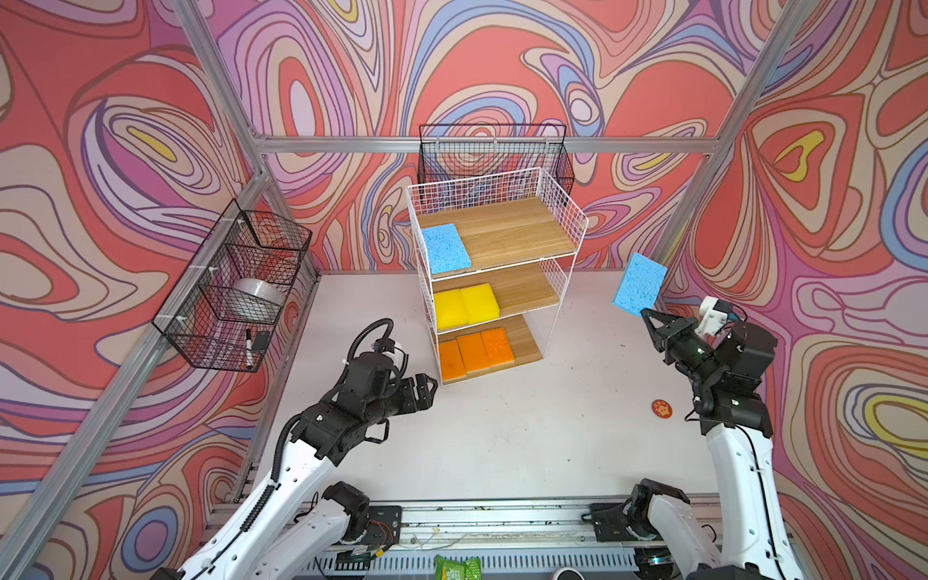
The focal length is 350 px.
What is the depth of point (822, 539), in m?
0.68
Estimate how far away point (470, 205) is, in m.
0.80
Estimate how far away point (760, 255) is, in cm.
81.4
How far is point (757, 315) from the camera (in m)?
0.82
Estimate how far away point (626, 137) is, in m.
0.94
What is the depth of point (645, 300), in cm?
72.3
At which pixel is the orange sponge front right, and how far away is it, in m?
(497, 343), 1.010 m
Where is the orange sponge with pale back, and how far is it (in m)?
(453, 369), 0.962 m
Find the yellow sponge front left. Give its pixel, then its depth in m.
(479, 301), 0.794 m
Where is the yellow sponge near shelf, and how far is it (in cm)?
(450, 311), 77.9 cm
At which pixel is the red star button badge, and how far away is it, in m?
(659, 406), 0.924 m
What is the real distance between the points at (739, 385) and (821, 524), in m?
0.42
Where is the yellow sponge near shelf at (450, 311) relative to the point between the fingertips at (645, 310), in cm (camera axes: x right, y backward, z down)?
-39.9, -5.5, 0.4
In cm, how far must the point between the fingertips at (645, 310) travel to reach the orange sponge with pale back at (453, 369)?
49.3
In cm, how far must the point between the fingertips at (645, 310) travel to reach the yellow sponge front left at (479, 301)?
34.3
